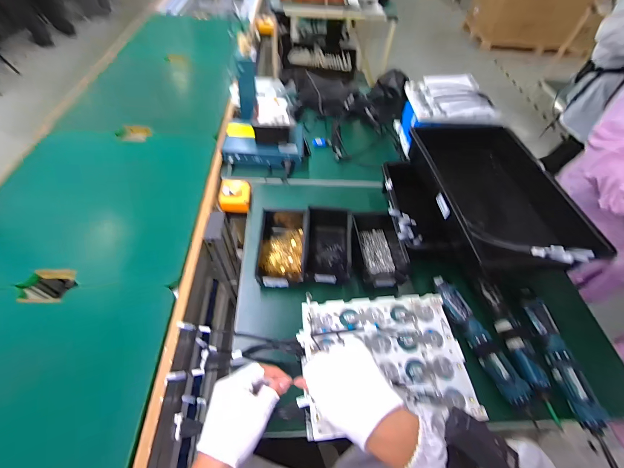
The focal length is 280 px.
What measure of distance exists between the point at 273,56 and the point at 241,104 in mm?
1294

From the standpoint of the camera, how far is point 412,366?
0.421 meters

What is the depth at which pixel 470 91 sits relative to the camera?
0.884 meters

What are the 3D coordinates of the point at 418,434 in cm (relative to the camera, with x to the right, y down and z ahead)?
(10.9, 20.5, 29.1)

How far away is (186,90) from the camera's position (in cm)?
160.8

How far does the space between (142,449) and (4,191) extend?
0.689 m

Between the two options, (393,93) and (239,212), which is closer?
(239,212)

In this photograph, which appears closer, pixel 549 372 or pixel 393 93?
pixel 549 372

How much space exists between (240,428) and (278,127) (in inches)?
27.43

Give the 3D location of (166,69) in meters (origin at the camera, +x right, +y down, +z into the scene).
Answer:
(-0.770, -0.869, 1.500)

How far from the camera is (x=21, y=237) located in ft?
2.316

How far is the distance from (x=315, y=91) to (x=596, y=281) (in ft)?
3.506

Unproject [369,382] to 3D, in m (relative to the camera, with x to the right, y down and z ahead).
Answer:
(0.067, 0.174, 0.333)

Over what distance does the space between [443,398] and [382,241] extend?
0.392 metres

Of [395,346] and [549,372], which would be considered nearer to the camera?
[395,346]

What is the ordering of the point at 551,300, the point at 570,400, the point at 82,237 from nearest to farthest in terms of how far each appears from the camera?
the point at 570,400, the point at 551,300, the point at 82,237

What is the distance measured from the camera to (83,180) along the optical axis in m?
0.826

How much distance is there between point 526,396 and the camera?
516 millimetres

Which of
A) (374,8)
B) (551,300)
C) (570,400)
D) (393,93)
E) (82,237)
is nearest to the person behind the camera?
(570,400)

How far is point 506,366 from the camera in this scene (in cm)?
53.8

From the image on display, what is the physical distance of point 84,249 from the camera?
82.7 cm

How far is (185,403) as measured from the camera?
0.530 metres

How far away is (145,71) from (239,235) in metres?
1.204
